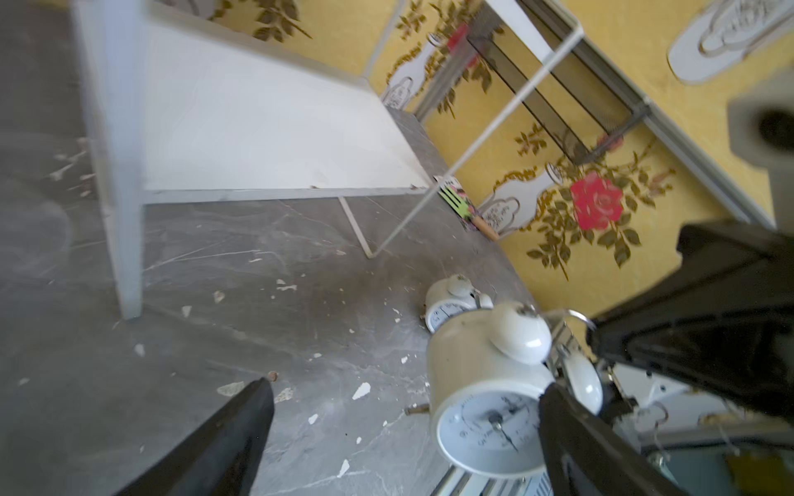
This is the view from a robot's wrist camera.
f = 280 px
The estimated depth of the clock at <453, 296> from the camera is 379 millimeters.
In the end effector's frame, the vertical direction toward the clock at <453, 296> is down.
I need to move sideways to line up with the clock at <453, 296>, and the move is 74 millimeters to the right.
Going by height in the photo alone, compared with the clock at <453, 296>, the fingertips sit lower.
